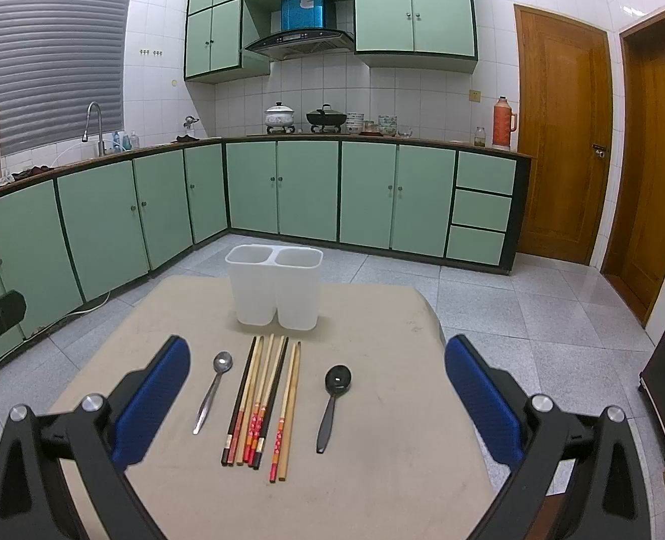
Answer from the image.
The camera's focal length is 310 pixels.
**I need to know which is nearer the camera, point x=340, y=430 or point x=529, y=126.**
The closer one is point x=340, y=430.

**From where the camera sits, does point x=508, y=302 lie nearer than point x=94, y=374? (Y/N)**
N.

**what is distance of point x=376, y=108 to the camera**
Somewhere near 2.12 m.

